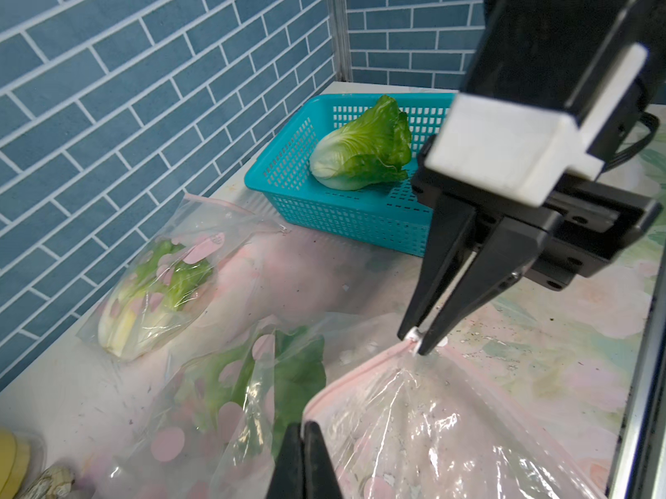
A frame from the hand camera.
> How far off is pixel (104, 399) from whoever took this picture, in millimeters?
365 mm
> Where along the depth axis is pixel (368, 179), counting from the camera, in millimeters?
483 mm
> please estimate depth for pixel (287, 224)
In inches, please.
20.1 in
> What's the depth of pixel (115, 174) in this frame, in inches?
17.9 in
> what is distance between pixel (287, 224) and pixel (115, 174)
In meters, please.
0.311 m
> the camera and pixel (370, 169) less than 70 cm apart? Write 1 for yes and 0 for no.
1
